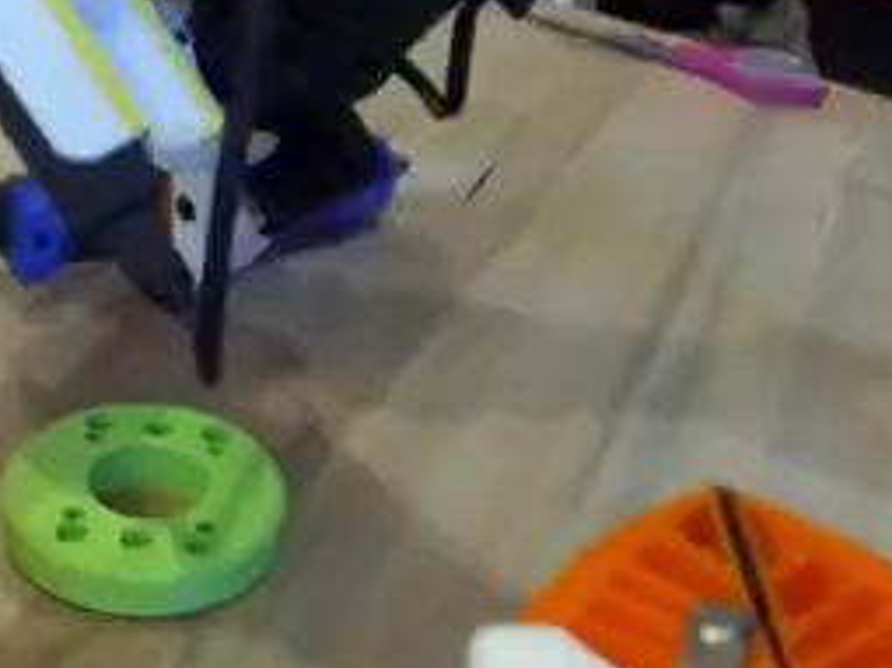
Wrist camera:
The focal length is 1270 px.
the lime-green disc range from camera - 16.6 inches
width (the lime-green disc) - 3.3 inches
